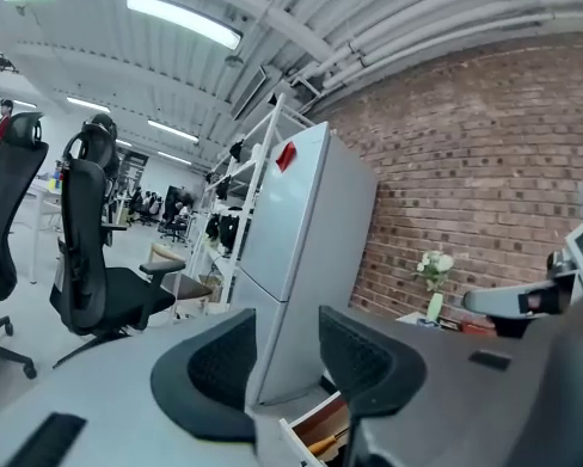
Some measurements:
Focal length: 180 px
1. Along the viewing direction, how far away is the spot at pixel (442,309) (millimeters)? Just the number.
694
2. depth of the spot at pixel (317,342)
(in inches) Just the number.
37.3
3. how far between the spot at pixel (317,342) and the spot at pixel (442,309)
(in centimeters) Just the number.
68.2
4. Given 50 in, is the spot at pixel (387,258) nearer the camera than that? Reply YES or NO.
YES.
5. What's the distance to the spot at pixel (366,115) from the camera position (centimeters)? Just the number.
133.1
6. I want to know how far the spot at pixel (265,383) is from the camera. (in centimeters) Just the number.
77.2
